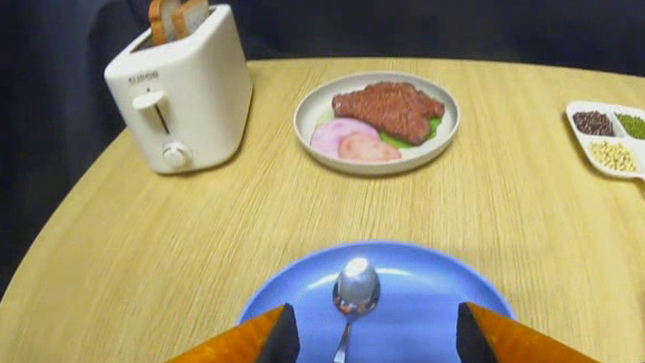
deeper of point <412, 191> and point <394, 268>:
Point <412, 191>.
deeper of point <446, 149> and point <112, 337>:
Point <446, 149>.
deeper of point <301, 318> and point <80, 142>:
Point <80, 142>.
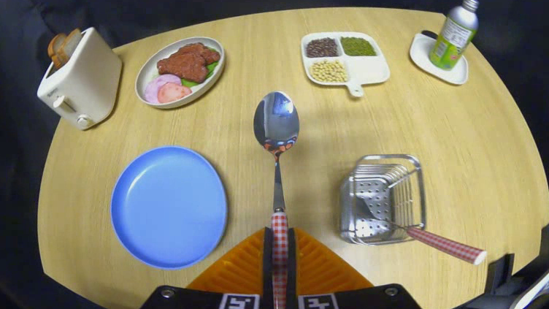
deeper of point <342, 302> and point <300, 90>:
Point <300, 90>.
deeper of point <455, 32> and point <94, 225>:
Point <94, 225>.
